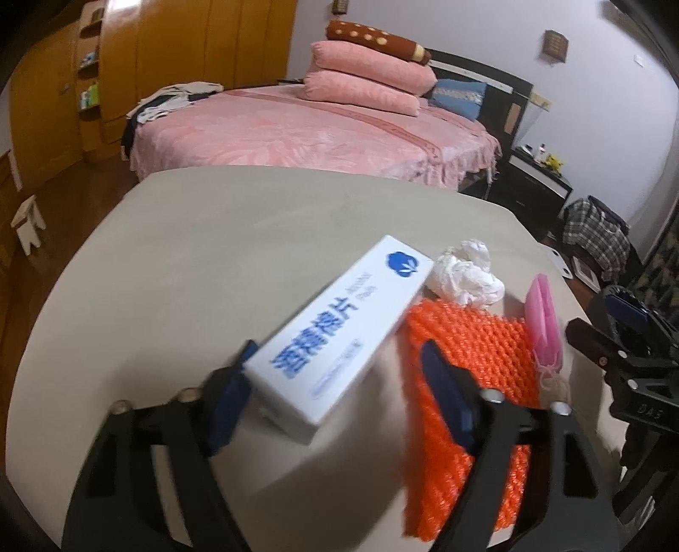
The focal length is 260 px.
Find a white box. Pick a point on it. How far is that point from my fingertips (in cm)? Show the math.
Where the fingertips would meet: pixel (340, 347), depth ~ 13.1 cm
White box: pixel (305, 368), depth ~ 8.4 cm
Ahead = object depth - fingertip depth = 8.4 - 13.1 = -4.7 cm
Right of the fingertips ~ -1.2 cm
Down from the fingertips ~ -0.5 cm
Total distance = sqrt(ahead**2 + right**2 + down**2) = sqrt((-4.7)**2 + (-1.2)**2 + (-0.5)**2) = 4.9 cm
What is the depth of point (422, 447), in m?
0.11
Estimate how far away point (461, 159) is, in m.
0.96
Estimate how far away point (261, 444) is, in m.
0.10
